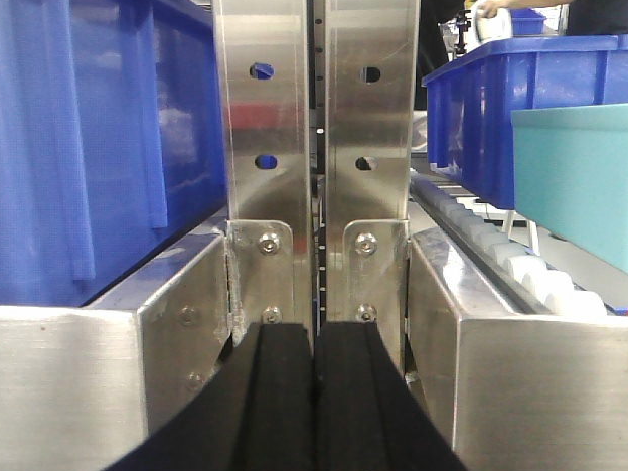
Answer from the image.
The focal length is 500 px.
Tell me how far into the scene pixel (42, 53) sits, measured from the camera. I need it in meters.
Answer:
Pixel (42, 53) sits about 0.207 m away.
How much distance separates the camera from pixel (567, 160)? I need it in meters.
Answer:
Estimated at 0.402 m.
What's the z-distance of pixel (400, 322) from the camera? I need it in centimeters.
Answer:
The camera is 29.5 cm from pixel (400, 322).
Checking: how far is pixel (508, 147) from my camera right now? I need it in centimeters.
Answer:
I'd say 51.7 cm.
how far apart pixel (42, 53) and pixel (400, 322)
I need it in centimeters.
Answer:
Roughly 22.7 cm.
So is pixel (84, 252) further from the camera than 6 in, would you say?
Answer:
yep
